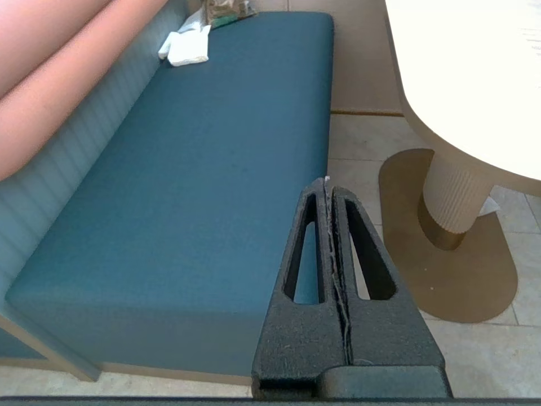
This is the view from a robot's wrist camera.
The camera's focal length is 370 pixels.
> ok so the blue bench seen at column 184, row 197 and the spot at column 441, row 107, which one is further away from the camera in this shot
The blue bench seen at column 184, row 197
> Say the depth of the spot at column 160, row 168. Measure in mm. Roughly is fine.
817 mm
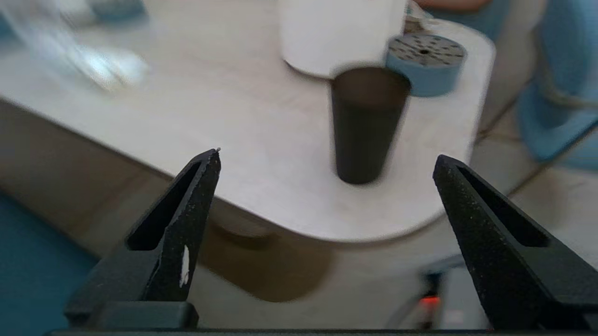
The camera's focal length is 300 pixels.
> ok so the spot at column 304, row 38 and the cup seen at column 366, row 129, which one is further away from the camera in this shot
The spot at column 304, row 38
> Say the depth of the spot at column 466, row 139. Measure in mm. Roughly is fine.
412 mm
